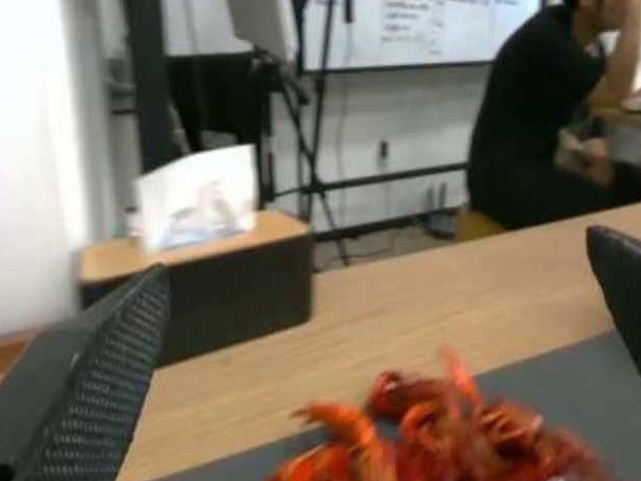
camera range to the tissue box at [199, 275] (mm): 480
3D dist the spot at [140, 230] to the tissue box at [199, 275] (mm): 83
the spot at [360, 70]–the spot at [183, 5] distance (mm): 926
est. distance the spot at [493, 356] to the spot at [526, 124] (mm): 1488
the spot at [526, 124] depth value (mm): 1795
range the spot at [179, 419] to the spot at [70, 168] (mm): 219
